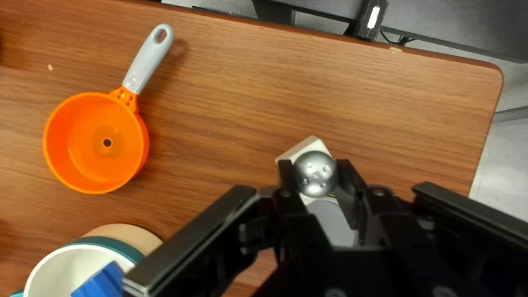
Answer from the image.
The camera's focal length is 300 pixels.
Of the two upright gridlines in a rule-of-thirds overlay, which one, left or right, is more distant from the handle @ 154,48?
right
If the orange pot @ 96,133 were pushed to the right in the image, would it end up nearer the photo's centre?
yes
